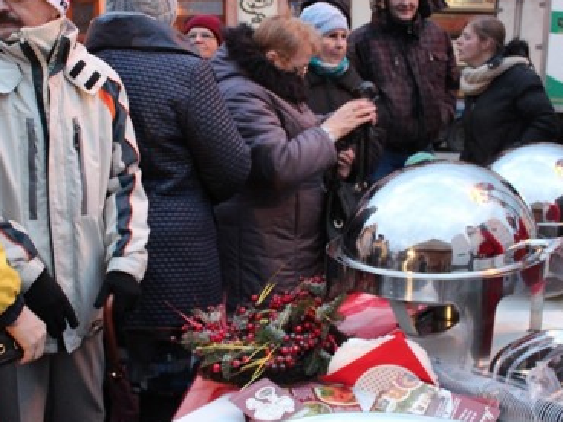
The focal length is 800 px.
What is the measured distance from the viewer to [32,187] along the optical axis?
198 cm

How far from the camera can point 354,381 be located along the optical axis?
5.31ft

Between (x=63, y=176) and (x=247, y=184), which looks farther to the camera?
(x=247, y=184)

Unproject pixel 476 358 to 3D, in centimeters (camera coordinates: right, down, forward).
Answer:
(43, 33, 180)

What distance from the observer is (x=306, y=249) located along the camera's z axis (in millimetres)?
2781

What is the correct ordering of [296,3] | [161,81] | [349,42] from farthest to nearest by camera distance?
[296,3], [349,42], [161,81]

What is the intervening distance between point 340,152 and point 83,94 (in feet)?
3.96

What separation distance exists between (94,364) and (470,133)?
289 cm

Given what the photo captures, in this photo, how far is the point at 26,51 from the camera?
6.47 feet

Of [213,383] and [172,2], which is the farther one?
[172,2]

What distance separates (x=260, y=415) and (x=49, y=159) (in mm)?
896

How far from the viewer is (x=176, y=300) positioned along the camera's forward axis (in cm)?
239

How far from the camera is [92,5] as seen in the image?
15.1 m

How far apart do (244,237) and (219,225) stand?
10cm

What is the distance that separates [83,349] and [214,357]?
0.68m

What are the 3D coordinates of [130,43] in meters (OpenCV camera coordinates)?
(-0.45, -0.50, 2.36)

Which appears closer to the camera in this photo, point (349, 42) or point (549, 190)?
point (549, 190)

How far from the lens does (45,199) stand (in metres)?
2.00

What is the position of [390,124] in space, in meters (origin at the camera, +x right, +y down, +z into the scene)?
(0.54, -0.43, 3.98)

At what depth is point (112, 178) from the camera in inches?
85.6

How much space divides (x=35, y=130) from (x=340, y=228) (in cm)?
123

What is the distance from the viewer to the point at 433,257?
1.68m

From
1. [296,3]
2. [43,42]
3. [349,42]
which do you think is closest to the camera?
[43,42]
